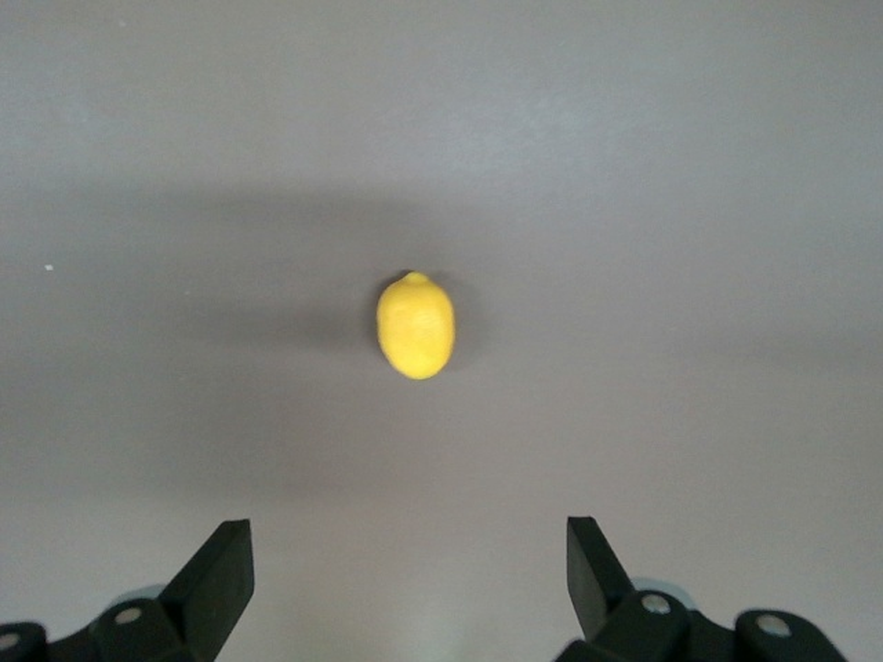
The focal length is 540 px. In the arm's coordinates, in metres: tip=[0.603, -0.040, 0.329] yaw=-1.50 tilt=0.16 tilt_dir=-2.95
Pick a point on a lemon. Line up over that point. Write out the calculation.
Lemon: pixel (415, 311)
Where the gripper would land: (421, 314)
Error right in the picture: about -0.004 m
Error up in the picture: about 0.002 m
Picture right, in the arm's axes = (cos(yaw), sin(yaw)) = (cos(-1.50), sin(-1.50)) = (0.071, -0.997)
Picture up, in the arm's axes = (-sin(yaw), cos(yaw)) = (0.997, 0.071)
Move = error right * picture right + error up * picture up = -0.004 * (0.071, -0.997) + 0.002 * (0.997, 0.071) = (0.002, 0.004) m
Target = tip + move = (0.603, -0.040) + (0.002, 0.004) = (0.605, -0.036) m
Distance to move = sqrt(0.002^2 + 0.004^2) = 0.004 m
Lined up already (within 0.02 m)? 0.004 < 0.02, so yes
